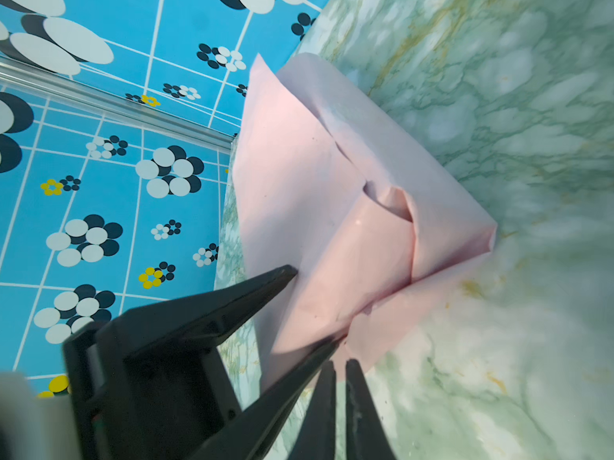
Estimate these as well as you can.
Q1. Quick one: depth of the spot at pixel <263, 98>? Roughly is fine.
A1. roughly 19 centimeters

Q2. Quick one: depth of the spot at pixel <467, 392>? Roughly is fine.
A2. roughly 13 centimeters

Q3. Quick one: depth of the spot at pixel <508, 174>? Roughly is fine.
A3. roughly 12 centimeters

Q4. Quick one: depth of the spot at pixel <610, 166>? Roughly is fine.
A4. roughly 9 centimeters

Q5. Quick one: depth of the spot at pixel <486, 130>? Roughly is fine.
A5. roughly 14 centimeters

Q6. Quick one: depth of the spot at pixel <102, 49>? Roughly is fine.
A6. roughly 53 centimeters

